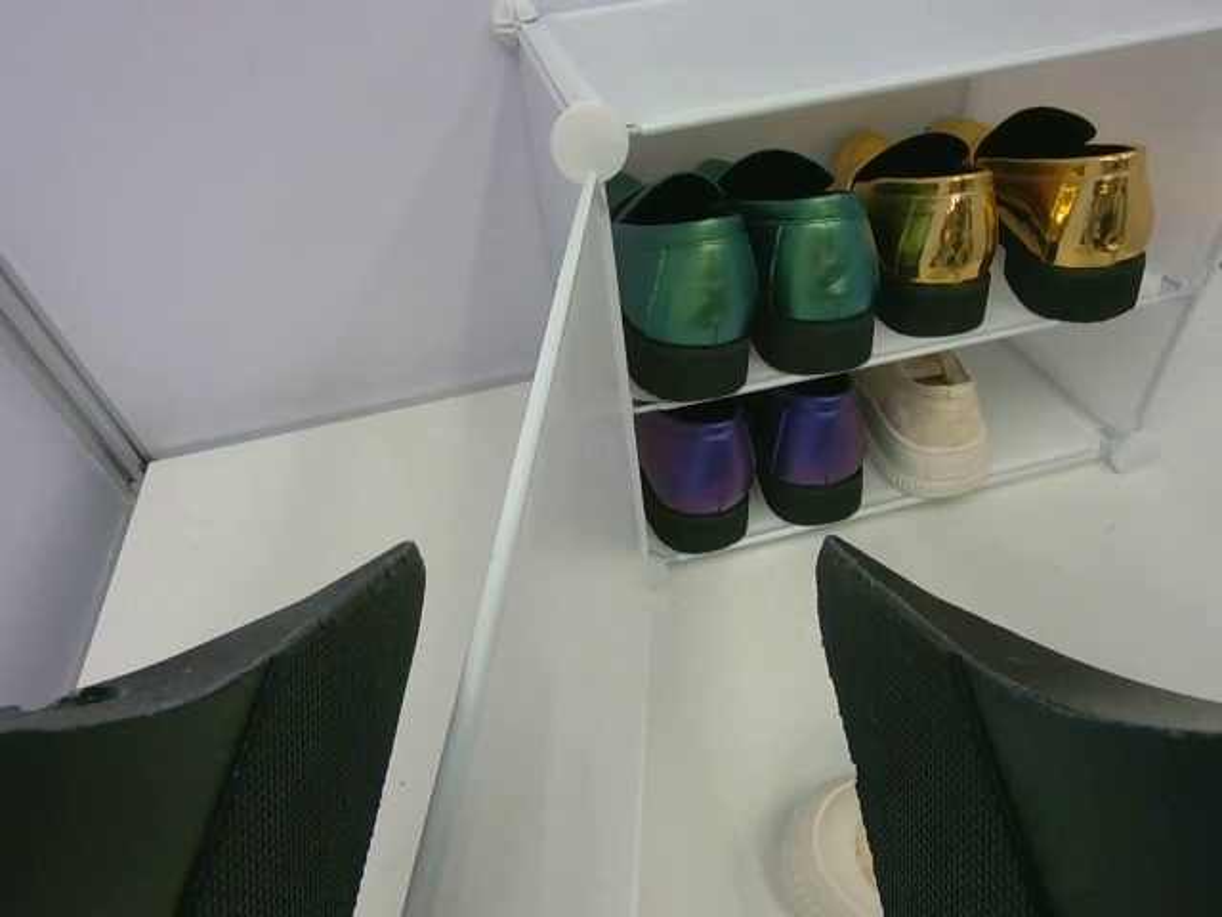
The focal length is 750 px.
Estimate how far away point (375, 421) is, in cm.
71.4
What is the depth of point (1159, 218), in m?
0.50
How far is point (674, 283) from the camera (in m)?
0.42
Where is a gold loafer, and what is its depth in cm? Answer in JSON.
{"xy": [1075, 199], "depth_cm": 45.1}
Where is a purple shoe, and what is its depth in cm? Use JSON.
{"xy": [808, 430], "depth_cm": 52.0}
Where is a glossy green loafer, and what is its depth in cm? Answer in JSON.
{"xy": [684, 268], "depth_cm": 41.3}
